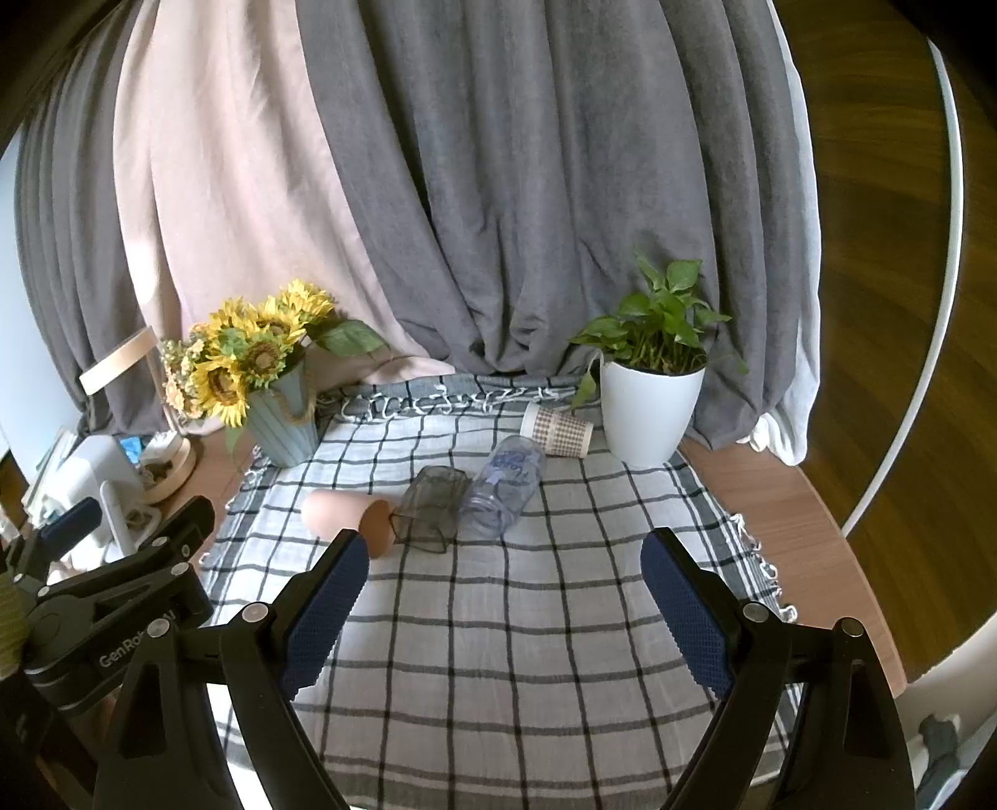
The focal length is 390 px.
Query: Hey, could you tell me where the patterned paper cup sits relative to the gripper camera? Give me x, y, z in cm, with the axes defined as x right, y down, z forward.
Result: [7.7, 0.9, 49.9]
